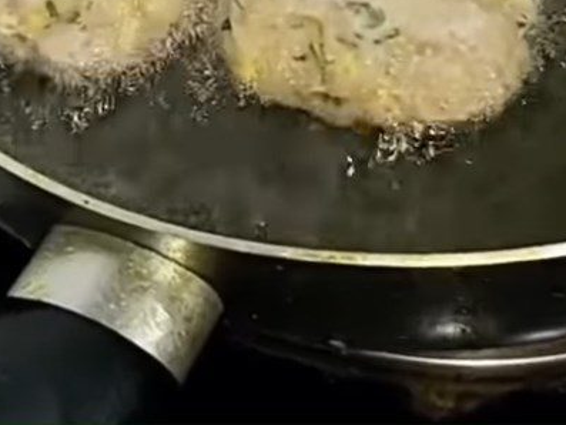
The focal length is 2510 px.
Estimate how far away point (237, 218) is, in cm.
59.2
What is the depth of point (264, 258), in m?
0.529
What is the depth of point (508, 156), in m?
0.609
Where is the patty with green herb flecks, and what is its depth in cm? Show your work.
Pixel: (378, 20)
Opposite edges: (230, 6), (526, 32)
Span in the image = √((526 − 230)² + (32 − 6)²) = 297 px
True span ≈ 7.4 cm
Depth = focal length × true span / span in the image = 2510 × 7.4 / 297 = 62.5 cm
